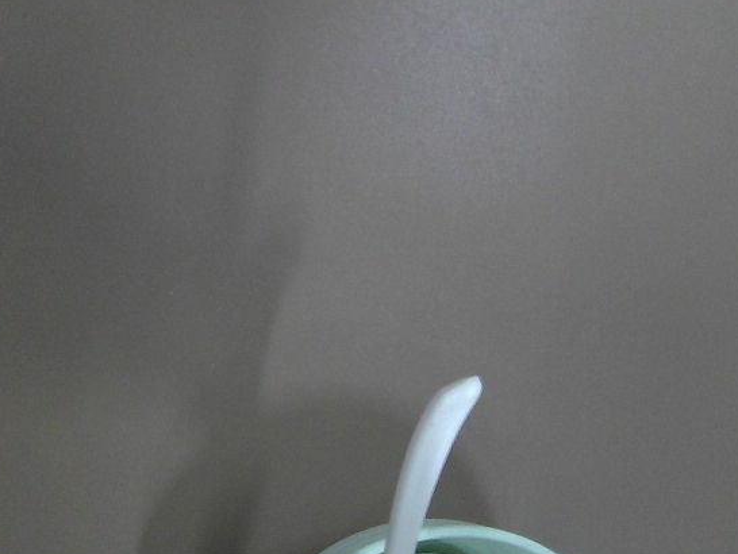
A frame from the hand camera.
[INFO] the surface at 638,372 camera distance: 27.3 centimeters
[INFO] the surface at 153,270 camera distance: 21.7 centimeters
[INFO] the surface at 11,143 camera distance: 20.7 centimeters
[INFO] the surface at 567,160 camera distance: 26.9 centimeters
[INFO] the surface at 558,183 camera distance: 26.7 centimeters
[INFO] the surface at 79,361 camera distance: 20.8 centimeters
